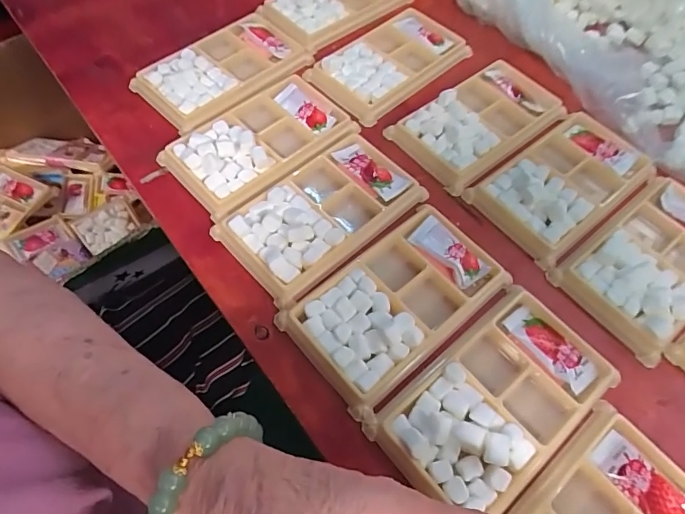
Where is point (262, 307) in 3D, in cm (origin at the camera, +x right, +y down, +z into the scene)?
(-5.1, 3.2, 28.0)

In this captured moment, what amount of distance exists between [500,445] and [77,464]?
0.724 feet

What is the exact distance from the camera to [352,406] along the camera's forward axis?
250 millimetres

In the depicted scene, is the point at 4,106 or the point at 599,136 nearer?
the point at 599,136

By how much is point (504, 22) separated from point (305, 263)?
0.311 meters

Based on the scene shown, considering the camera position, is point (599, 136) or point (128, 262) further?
point (128, 262)

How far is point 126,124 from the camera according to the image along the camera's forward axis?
350 mm

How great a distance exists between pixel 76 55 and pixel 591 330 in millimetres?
460

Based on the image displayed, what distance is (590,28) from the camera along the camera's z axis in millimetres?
431

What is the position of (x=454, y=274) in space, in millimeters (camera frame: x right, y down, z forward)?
(72, 11, 288)

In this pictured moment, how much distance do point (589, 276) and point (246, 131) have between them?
26.0 centimetres

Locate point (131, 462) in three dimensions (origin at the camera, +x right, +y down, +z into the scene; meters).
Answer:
(-0.085, 0.083, 0.178)

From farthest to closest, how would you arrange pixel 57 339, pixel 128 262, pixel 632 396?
pixel 128 262
pixel 632 396
pixel 57 339

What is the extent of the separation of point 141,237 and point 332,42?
26.4cm

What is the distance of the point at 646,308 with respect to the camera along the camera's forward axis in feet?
0.916

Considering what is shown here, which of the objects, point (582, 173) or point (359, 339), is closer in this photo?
point (359, 339)

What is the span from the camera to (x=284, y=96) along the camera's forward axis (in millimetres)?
362

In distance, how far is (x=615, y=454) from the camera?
239 mm

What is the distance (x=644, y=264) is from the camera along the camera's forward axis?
0.295 meters

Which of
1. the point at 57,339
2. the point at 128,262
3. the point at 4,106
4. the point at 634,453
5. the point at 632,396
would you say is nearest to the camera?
the point at 57,339

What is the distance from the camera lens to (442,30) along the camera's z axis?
415 millimetres

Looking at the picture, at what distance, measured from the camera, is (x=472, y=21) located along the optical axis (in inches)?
17.26
